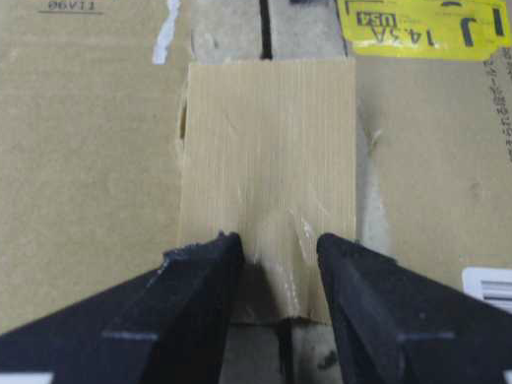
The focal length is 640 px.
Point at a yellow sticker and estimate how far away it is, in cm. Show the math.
Pixel: (423, 24)
Endpoints: (339, 18), (510, 27)
Size in the image = sqrt((510 - 339)^2 + (27 - 18)^2) = 171 px
Actual size ≈ 6.2 cm
Depth = focal length * actual size / size in the image = 640 * 6.2 / 171 = 23.2 cm
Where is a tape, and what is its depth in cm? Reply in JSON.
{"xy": [267, 145], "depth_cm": 17.7}
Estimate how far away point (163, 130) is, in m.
0.192
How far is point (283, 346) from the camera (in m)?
0.166
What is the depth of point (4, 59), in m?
0.205
